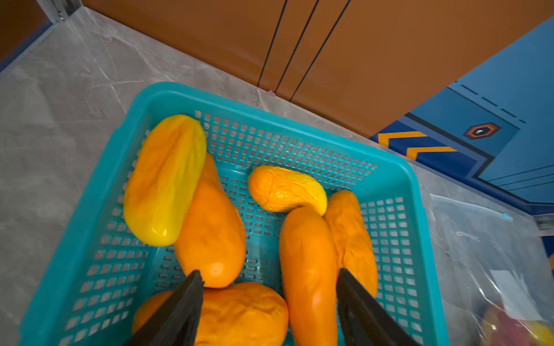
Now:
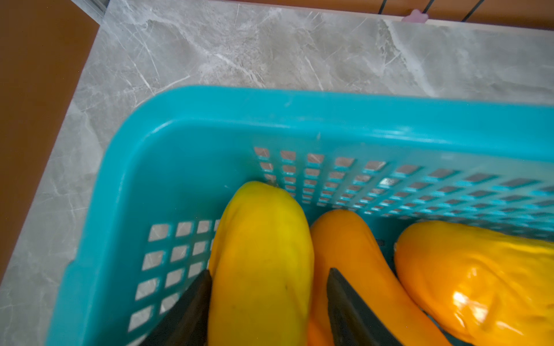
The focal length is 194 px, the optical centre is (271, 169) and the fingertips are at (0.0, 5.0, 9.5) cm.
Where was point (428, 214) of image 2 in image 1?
[261, 161]
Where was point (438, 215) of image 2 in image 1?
[264, 162]
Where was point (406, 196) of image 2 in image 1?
[249, 146]
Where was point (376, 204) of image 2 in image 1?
[241, 154]
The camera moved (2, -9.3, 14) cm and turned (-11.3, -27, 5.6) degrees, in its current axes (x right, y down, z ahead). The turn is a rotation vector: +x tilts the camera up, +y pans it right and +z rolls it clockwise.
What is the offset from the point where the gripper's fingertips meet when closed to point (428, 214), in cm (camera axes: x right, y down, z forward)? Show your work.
Match in image 1: (261, 161)
Lens distortion: small
With the camera's turn undone = (261, 161) rotated by (11.3, 27, -5.6) degrees = (356, 115)
Shift in y = 115 - 214 = -99 px
Pixels from centre = 115 - 169 = -54 px
Depth = (focal length * move down - pixels from centre * move ahead) / shift = (194 * (-9.3) - (-54) * 14) / (-99) = (-1804.2 - (-756)) / (-99) = -1048.2 / (-99) = 10.6 cm
Right of the camera = (x - centre x) * depth / focal length = (428 - 271) * 10.6 / 194 = 8.6 cm
Down from the camera = (y - centre y) * depth / focal length = (214 - 169) * 10.6 / 194 = 2.5 cm
From the fingertips = (right, down, depth) - fingertips = (8.6, 2.5, 10.6) - (0.0, 5.0, 9.5) = (8.6, -2.5, 1.1) cm
Between the fingers? no
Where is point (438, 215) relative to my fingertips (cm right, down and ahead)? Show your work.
Match in image 1: (264, 162)
Lens distortion: small
With the camera's turn undone = (264, 162) rotated by (11.3, 27, -5.6) degrees = (360, 115)
Shift in y = 115 - 215 = -100 px
Pixels from centre = 115 - 169 = -54 px
Depth = (focal length * move down - pixels from centre * move ahead) / shift = (194 * (-9.3) - (-54) * 14) / (-100) = (-1804.2 - (-756)) / (-100) = -1048.2 / (-100) = 10.5 cm
Right of the camera: about 9.1 cm
Down from the camera: about 2.3 cm
From the fingertips = (right, down, depth) - fingertips = (9.1, 2.3, 10.5) - (0.0, 5.0, 9.5) = (9.1, -2.7, 1.0) cm
Between the fingers? no
